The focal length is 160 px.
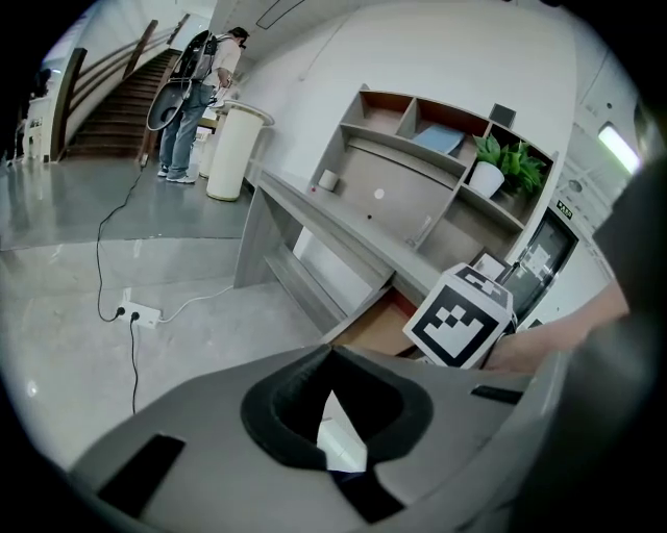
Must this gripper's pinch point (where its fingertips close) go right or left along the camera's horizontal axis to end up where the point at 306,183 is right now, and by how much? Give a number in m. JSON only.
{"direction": "left", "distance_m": 0.105}

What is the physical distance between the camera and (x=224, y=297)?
78.2cm

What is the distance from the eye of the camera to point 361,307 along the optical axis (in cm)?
26.4

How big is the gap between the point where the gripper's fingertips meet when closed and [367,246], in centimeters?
18.7

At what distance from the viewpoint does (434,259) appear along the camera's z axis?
57.3cm

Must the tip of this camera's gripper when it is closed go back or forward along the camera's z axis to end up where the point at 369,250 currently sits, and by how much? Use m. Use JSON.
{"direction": "forward", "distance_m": 0.198}

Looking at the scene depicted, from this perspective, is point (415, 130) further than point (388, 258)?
Yes

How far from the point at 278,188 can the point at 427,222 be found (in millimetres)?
580

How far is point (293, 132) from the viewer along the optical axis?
3.529ft

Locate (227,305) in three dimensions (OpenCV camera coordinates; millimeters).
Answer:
(-565, 240, 754)

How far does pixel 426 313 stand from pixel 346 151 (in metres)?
0.931

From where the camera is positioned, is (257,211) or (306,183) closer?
(306,183)

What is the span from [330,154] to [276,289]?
0.886m

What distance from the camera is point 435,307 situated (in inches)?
4.30

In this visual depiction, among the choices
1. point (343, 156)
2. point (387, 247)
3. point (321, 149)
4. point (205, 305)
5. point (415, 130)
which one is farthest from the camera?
point (321, 149)

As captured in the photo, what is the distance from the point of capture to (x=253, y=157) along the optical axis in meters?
1.534

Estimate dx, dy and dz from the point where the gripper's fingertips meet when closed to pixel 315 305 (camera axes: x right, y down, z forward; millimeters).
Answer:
(-80, 145, 585)

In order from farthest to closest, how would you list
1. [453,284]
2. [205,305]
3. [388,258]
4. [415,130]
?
[205,305]
[415,130]
[388,258]
[453,284]

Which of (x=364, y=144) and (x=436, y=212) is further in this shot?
(x=364, y=144)

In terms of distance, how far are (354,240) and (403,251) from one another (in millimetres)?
138

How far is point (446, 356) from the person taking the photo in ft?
0.302

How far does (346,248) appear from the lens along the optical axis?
13.52 inches

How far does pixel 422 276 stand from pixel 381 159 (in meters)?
0.661

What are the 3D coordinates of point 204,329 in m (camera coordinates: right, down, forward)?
(-0.594, 0.320, 0.589)

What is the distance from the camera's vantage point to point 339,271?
0.879 metres

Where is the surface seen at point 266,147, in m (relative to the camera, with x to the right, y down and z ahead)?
(-0.670, -1.191, 1.350)

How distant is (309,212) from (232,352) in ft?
2.244
